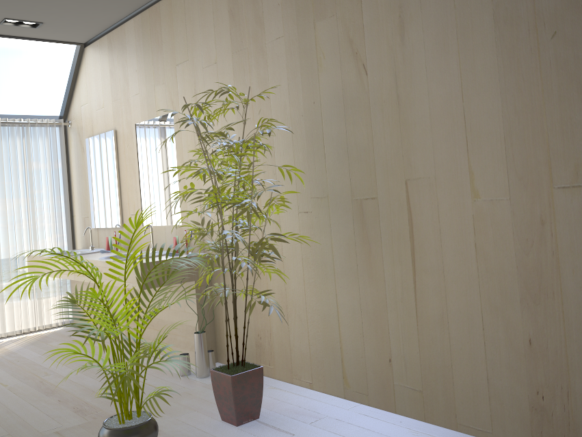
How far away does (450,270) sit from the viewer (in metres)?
2.78

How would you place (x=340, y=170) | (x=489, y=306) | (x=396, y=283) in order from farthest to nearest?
(x=340, y=170)
(x=396, y=283)
(x=489, y=306)

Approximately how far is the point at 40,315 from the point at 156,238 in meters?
1.91

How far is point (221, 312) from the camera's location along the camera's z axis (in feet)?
14.1

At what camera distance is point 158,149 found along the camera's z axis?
4820 millimetres

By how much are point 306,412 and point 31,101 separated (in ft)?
46.9

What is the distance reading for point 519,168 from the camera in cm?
247

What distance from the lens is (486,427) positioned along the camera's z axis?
8.89 feet

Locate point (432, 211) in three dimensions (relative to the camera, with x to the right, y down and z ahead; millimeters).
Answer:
(661, -34, 2819)

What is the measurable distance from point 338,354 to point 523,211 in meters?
1.39

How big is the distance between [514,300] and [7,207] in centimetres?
495

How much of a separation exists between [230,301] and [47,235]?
9.18ft

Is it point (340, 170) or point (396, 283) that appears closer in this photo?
point (396, 283)

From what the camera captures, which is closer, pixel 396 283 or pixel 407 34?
pixel 407 34

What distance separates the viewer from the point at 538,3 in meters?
2.33

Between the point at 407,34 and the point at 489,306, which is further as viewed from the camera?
the point at 407,34

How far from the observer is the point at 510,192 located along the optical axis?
2.51 metres

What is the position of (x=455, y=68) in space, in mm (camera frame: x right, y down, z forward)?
(733, -664, 2649)

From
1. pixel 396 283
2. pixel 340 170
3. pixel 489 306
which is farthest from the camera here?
pixel 340 170

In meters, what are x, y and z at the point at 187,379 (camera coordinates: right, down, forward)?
(-0.68, 1.04, 4.03)

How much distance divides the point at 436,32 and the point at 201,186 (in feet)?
7.21

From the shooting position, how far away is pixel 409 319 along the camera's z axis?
2.99m

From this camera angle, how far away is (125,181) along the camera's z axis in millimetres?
5312
